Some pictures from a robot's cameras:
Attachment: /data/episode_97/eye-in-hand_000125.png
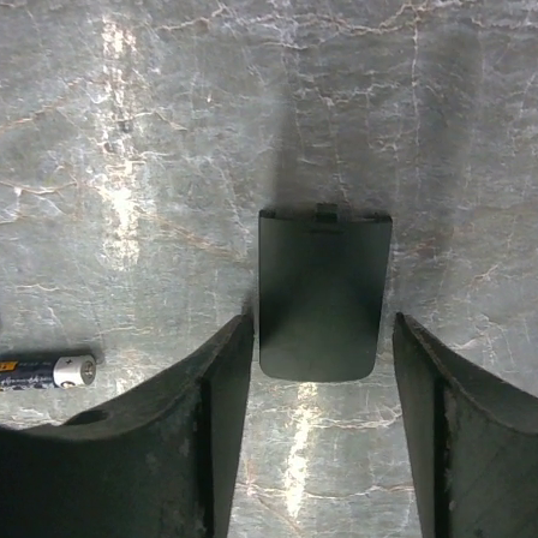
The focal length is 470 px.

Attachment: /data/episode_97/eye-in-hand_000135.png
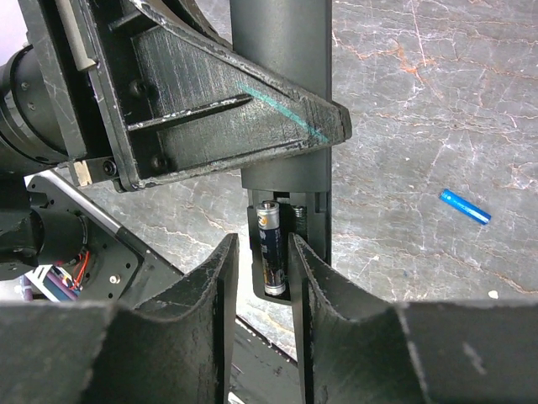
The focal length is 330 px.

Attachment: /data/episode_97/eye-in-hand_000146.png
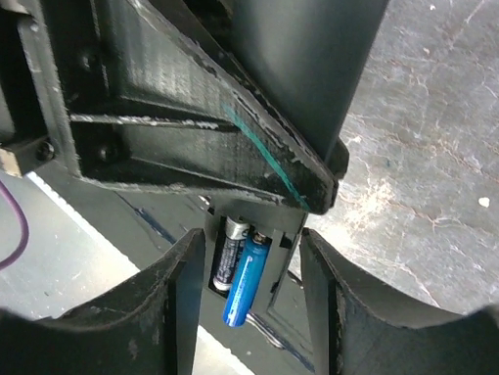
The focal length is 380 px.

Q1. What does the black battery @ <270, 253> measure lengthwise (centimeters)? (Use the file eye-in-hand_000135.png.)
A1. I'd put the black battery @ <270, 253> at 4.3 centimetres.

